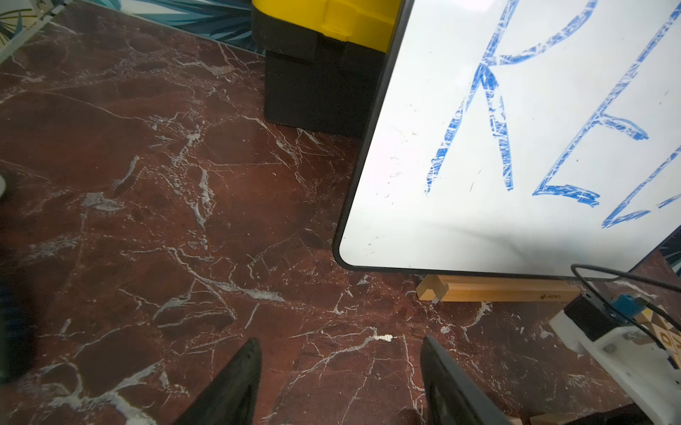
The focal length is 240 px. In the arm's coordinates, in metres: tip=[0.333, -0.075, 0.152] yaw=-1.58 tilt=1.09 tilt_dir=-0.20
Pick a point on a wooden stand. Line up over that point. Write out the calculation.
Wooden stand: pixel (448, 288)
Spot straight below the gripper: (283, 365)
Gap right in the image: about 0.134 m
Gap up in the image: about 0.057 m
Image right, in the arm's axes = (cos(yaw), sin(yaw)) = (cos(-1.58), sin(-1.58)) = (-0.009, -1.000)
Image up, in the arm's axes = (-sin(yaw), cos(yaw)) = (1.000, -0.009)
Move = gap right * image right + gap up * image up = 0.134 * (-0.009, -1.000) + 0.057 * (1.000, -0.009) = (0.056, -0.135) m
New position = tip + move = (0.333, -0.075) + (0.056, -0.135) = (0.389, -0.210) m
Length of the move = sqrt(0.056^2 + (-0.135)^2) = 0.146 m
Lined up before the move (within 0.02 m)? 0.146 >= 0.02, so no
